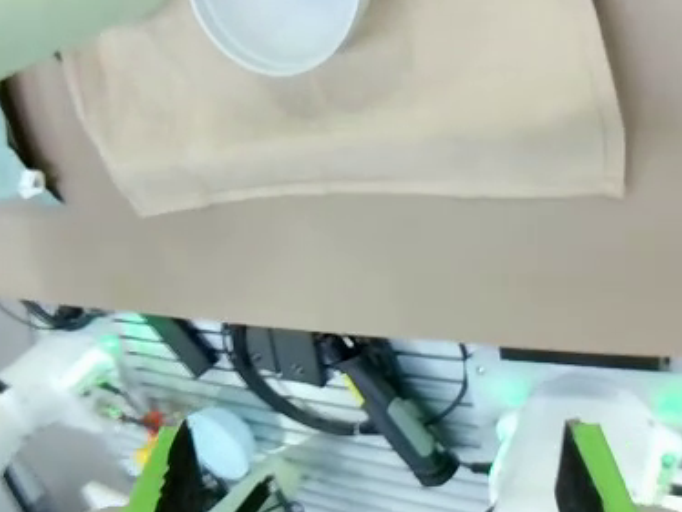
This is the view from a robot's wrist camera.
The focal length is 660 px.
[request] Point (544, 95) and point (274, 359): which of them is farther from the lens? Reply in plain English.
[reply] Point (274, 359), by depth.
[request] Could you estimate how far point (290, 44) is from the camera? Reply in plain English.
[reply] Its depth is about 0.366 metres.
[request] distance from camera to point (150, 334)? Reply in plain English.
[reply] It's about 0.932 metres away.
